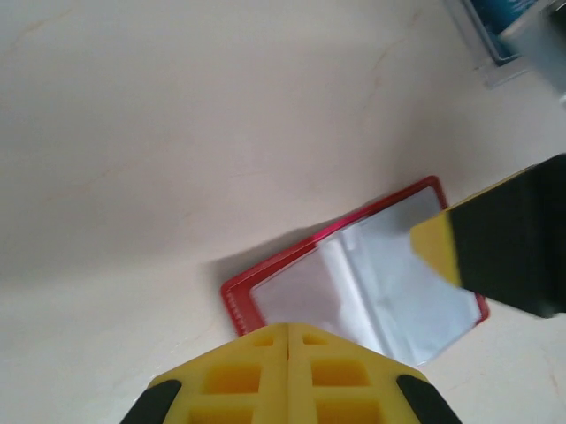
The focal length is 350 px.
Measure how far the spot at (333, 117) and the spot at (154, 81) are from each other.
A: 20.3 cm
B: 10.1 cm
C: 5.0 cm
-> B
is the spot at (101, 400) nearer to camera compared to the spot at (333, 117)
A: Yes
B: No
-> A
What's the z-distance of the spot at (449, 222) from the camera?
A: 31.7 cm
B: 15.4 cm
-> B
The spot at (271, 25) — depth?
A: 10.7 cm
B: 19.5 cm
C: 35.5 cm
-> B
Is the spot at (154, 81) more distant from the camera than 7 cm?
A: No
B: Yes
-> B
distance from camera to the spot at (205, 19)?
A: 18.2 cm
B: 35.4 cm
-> A
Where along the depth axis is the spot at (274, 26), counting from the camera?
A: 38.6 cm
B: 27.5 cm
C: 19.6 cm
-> C
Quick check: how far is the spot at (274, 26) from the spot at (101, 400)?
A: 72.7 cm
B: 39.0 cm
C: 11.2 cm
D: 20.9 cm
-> D
